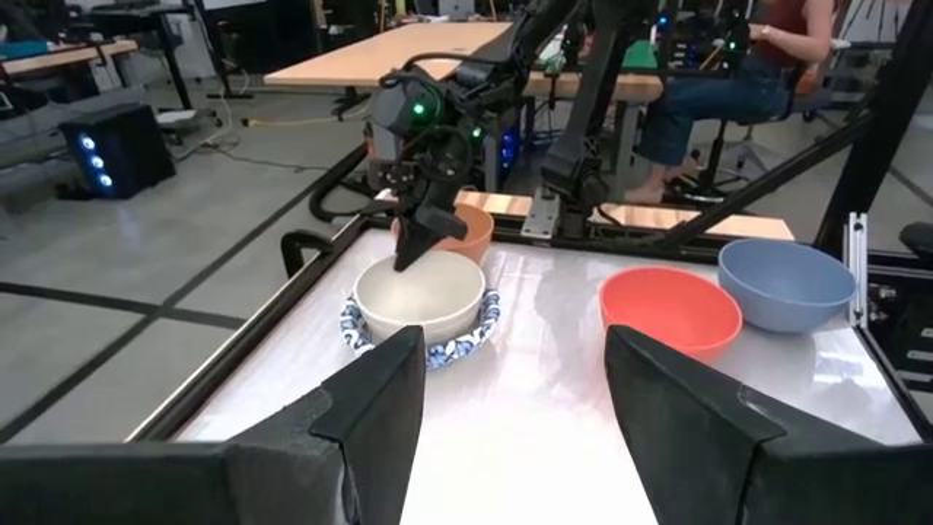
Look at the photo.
Input: Please say distance from gripper finger tip until the blue-patterned bowl near column 445, row 352. Measure in m.
Output: Measured at the fingertips, my distance to the blue-patterned bowl near column 445, row 352 is 0.448 m.
